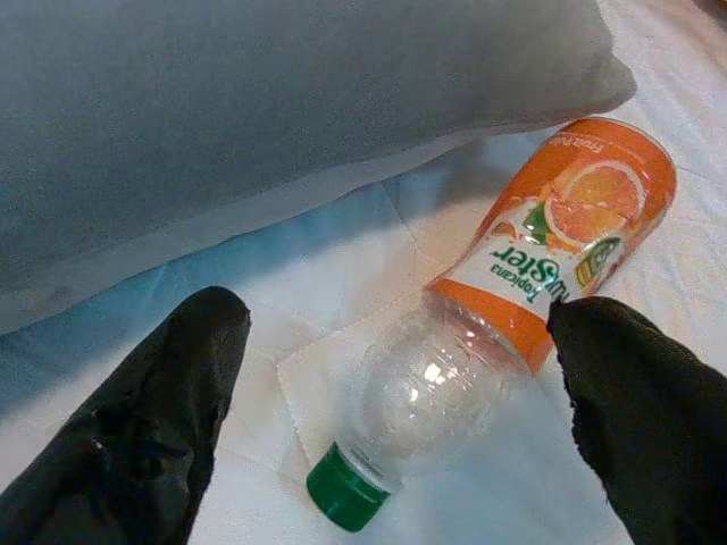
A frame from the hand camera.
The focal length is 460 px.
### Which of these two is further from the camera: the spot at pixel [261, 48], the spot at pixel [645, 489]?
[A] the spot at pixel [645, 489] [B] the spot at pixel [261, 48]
[B] the spot at pixel [261, 48]

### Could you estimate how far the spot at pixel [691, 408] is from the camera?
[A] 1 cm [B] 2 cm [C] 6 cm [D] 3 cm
[C] 6 cm

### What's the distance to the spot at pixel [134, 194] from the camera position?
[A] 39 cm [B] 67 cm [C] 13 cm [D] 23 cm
[C] 13 cm

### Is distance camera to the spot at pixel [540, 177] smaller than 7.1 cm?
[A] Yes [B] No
[B] No

